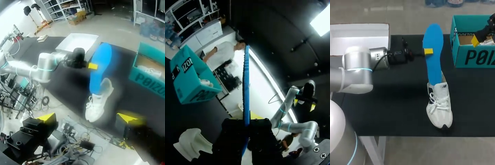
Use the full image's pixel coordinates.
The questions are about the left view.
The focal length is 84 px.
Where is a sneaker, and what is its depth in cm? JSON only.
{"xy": [96, 105], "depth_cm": 46.3}
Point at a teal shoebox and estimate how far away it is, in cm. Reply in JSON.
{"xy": [158, 80], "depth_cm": 36.7}
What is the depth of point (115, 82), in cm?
59.0
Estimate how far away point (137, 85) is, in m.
0.532
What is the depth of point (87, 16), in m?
2.563
